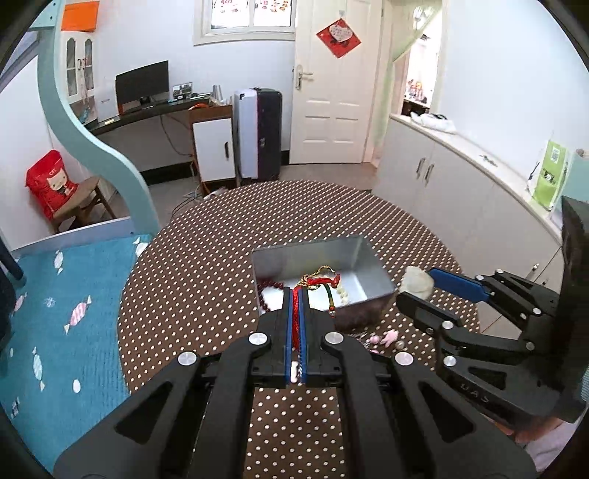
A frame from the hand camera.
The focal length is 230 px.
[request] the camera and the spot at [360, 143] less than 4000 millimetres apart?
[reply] yes
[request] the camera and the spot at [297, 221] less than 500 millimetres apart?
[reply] yes
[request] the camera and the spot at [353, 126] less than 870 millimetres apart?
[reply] no
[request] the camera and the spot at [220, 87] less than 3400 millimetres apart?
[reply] yes
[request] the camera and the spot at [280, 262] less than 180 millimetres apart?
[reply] no
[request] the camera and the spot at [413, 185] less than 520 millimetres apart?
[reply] no
